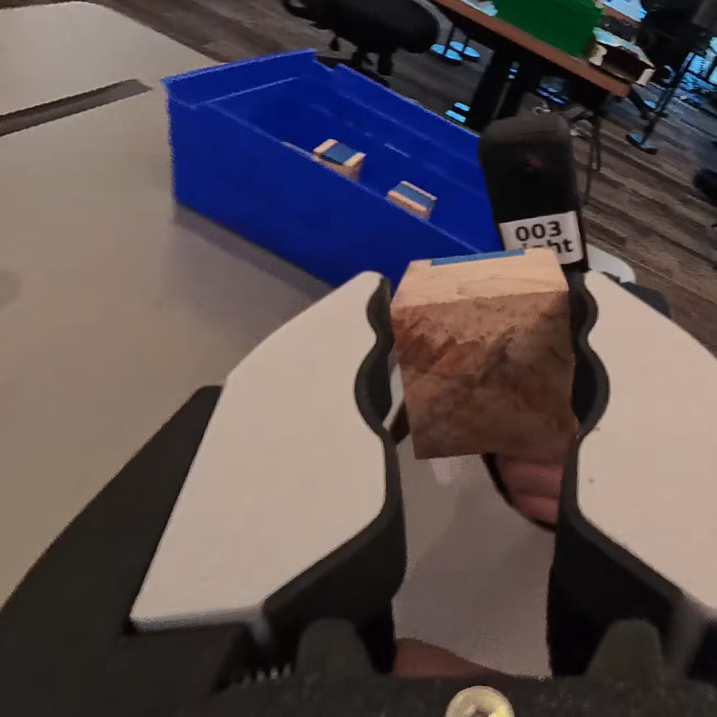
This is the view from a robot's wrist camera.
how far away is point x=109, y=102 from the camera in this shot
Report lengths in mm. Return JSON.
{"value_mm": 619}

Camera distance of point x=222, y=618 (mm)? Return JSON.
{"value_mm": 68}

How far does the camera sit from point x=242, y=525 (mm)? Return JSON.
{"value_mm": 77}

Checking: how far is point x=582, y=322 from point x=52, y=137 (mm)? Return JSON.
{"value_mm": 557}

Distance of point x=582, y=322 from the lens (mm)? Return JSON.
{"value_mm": 112}

